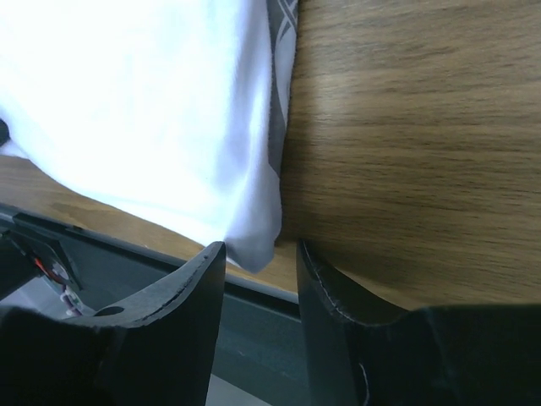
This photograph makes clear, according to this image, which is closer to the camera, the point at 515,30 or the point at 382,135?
the point at 515,30

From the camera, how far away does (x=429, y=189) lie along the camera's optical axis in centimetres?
10.3

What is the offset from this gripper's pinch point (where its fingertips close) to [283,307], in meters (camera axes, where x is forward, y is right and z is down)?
(0.036, 0.012, 0.037)

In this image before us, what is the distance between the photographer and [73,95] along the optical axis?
0.513 ft

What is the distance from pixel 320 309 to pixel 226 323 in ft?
0.541

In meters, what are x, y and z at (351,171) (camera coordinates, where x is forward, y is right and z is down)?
(0.115, 0.027, -0.012)

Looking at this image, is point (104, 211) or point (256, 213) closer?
point (256, 213)

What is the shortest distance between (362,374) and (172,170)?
115 millimetres

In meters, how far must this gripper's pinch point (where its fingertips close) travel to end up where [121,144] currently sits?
0.081

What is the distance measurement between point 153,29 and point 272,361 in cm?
20.2

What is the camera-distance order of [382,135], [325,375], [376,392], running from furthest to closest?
1. [382,135]
2. [325,375]
3. [376,392]

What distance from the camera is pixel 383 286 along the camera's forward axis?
136 millimetres

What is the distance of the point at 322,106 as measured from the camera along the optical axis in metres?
0.107

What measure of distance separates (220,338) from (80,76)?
193 millimetres

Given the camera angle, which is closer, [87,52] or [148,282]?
[87,52]

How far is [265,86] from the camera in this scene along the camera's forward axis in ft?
0.328

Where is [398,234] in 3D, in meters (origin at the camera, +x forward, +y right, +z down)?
(0.118, 0.045, 0.010)

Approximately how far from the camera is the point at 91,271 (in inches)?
12.89

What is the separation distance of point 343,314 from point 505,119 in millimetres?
64

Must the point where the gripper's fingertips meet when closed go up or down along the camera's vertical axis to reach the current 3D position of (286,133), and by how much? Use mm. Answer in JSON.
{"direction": "up", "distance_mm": 45}

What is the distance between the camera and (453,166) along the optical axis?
0.314 feet

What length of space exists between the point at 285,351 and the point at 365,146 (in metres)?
0.149

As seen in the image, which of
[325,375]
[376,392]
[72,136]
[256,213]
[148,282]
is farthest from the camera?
[148,282]

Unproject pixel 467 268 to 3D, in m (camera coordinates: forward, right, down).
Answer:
(0.111, 0.065, 0.021)

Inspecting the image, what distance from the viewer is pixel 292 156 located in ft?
0.408

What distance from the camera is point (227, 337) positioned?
0.790ft

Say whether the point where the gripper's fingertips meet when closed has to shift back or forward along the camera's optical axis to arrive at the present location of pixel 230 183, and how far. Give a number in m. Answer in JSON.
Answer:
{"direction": "back", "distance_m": 0.021}
